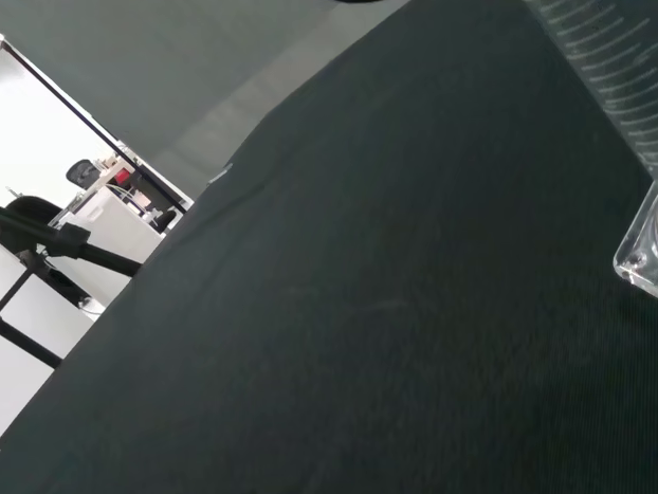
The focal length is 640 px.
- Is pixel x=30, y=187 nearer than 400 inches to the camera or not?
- Yes.
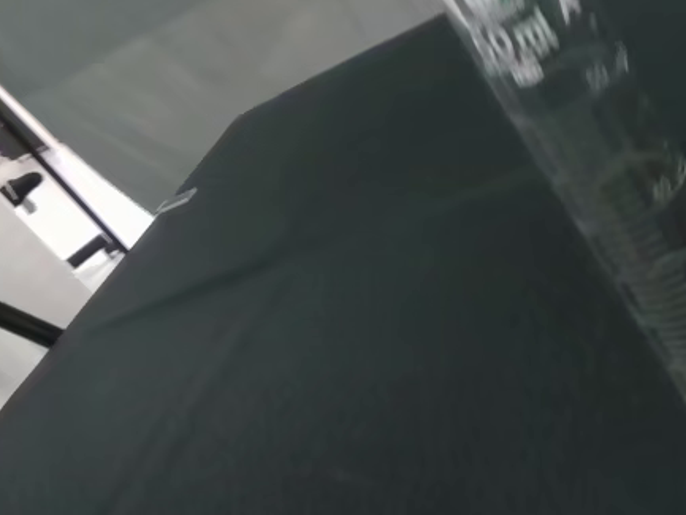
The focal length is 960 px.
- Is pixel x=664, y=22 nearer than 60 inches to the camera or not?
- Yes.
